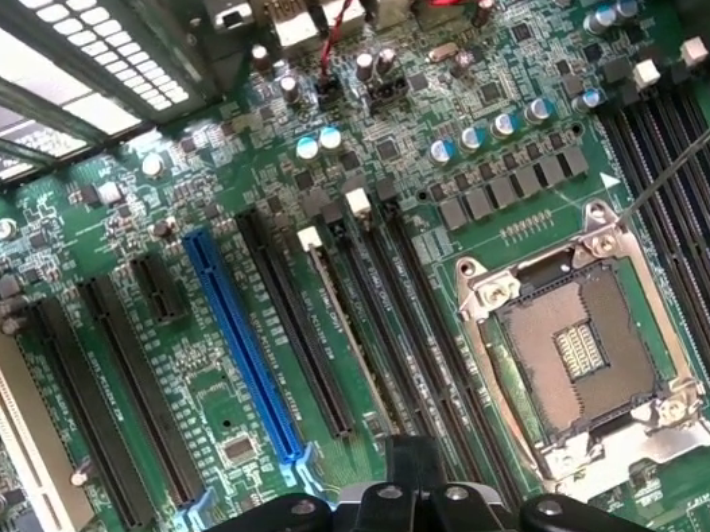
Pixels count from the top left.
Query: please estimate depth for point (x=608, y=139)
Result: Estimated at 20.3 cm.
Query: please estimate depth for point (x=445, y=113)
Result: Estimated at 20.2 cm.
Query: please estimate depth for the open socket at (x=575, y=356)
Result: Estimated at 20.5 cm.
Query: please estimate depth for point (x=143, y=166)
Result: Estimated at 19.8 cm.
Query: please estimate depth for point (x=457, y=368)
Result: Estimated at 19.9 cm.
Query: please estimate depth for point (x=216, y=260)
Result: Estimated at 19.0 cm.
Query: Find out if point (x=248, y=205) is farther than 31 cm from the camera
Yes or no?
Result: No
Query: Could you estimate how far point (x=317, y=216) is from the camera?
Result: Its depth is about 19.7 cm.
